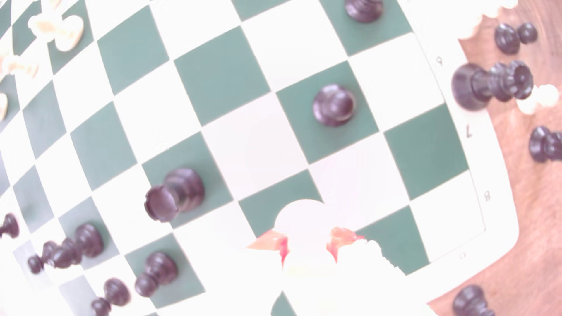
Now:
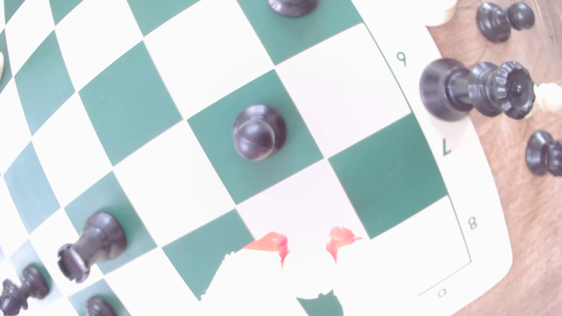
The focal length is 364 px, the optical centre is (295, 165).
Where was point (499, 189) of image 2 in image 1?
[508, 170]
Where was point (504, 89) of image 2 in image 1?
[512, 78]
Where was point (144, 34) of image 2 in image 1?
[242, 20]
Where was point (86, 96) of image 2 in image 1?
[181, 65]
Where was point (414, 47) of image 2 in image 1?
[448, 54]
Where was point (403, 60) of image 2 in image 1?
[440, 62]
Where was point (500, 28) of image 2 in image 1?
[512, 43]
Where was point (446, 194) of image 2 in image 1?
[468, 169]
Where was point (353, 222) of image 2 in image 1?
[398, 186]
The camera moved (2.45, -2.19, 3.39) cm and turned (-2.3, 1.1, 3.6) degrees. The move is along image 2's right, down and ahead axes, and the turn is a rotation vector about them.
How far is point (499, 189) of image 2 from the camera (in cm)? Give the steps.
Same point in image 1: (508, 170)
Lens distortion: too large to triangulate
Estimated depth ~ 13.5 cm
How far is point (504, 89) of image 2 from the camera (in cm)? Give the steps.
Same point in image 1: (512, 78)
Lens distortion: too large to triangulate
Estimated depth ~ 7.6 cm
